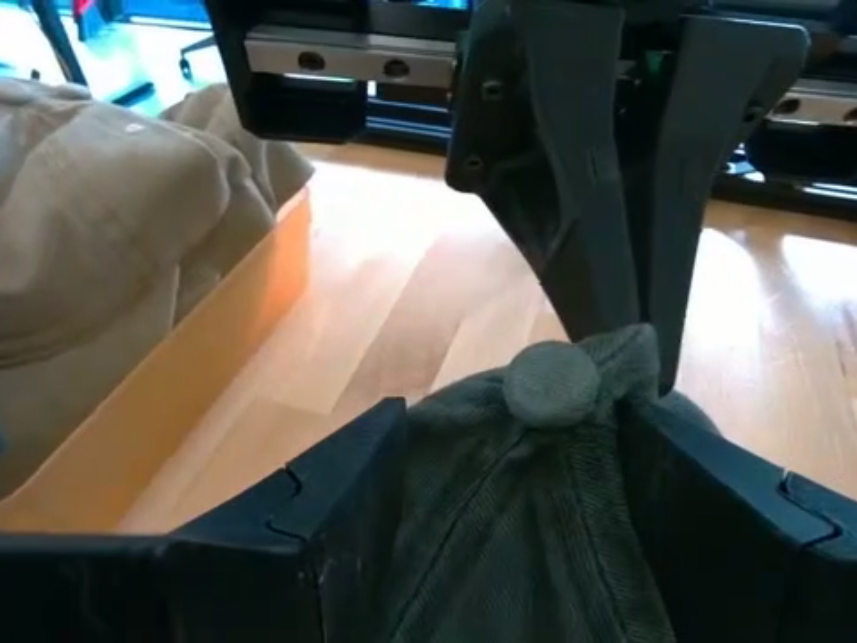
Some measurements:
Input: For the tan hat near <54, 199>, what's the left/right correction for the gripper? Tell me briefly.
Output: From here, 17.4 cm left.
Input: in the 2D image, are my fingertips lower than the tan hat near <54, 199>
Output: Yes.
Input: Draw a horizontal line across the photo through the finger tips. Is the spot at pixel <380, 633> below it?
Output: Yes.
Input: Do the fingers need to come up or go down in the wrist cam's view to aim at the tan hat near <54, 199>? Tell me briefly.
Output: Up, in the camera frame.
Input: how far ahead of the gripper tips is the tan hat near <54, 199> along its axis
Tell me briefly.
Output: Around 14.5 cm to go.
